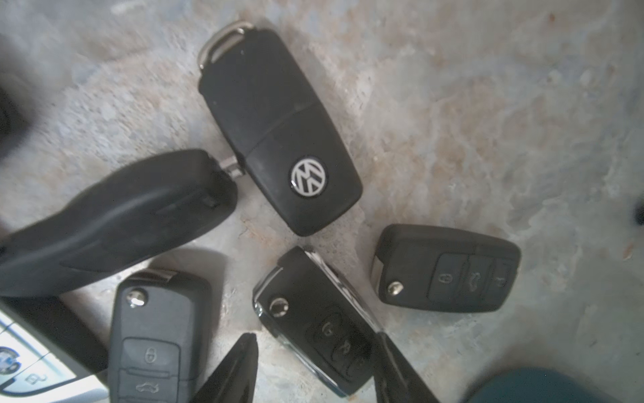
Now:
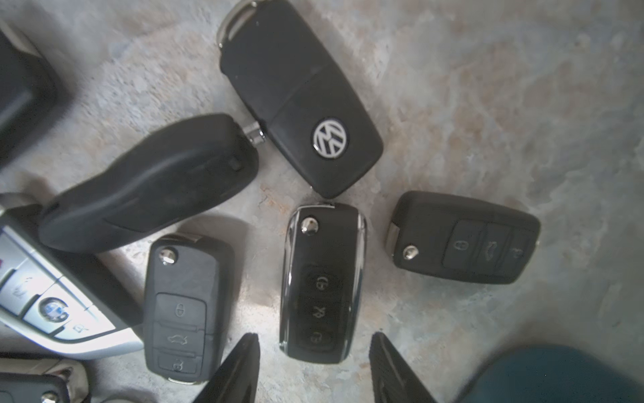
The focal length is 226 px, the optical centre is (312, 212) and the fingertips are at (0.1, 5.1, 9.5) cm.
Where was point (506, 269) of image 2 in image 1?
[490, 298]
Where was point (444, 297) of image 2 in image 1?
[430, 324]
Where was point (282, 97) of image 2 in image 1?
[262, 130]
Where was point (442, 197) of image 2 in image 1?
[425, 230]
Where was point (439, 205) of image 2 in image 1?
[423, 239]
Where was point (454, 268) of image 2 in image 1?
[440, 301]
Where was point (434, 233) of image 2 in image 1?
[418, 268]
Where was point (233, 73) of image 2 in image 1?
[211, 100]
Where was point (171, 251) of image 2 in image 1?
[140, 292]
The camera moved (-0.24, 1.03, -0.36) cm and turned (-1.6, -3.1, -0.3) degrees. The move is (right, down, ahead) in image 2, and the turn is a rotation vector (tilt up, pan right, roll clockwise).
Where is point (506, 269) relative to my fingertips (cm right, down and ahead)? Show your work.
In image 1: (490, 298)
Lens distortion: small, but non-square pixels can throw off triangulation
Depth ≈ 10.1 cm
Right of the camera ≈ 8.7 cm
Down from the camera ≈ 2.3 cm
Offset = (right, down, depth) - fingertips = (8.7, 2.3, 10.1) - (0.1, 5.1, 9.5) = (8.6, -2.8, 0.6) cm
Would the fingertips close on that exact spot? no
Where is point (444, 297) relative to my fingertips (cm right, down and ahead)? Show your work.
In image 1: (430, 324)
Lens distortion: small
With the camera's turn undone = (430, 324) rotated by (1.6, 3.1, 0.3) degrees = (444, 320)
Parallax in y = 320 - 297 = 23 px
Pixels from centre = 320 - 212 = 108 px
Depth = (focal length · move down - pixels from centre · move ahead) / parallax = (226 · 1.03 - 108 · (-0.36)) / 23 = (232.78 - (-38.88)) / 23 = 271.66 / 23 = 11.8 cm
Right of the camera ≈ 7.0 cm
Down from the camera ≈ 4.1 cm
Offset = (right, down, depth) - fingertips = (7.0, 4.1, 11.8) - (0.1, 5.1, 9.5) = (6.9, -1.0, 2.3) cm
Would the fingertips close on that exact spot? no
